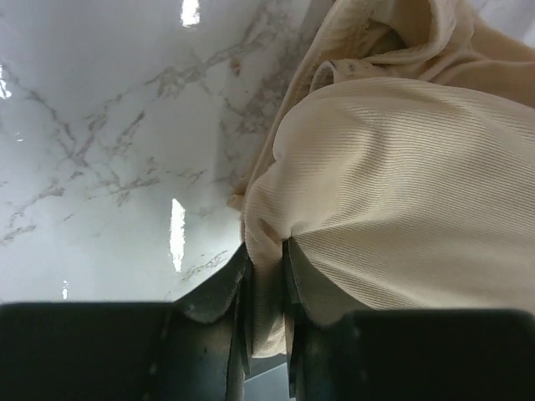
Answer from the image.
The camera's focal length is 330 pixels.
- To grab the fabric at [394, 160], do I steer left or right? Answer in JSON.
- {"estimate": "right"}
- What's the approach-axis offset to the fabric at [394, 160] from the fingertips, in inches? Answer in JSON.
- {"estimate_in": 0.6}
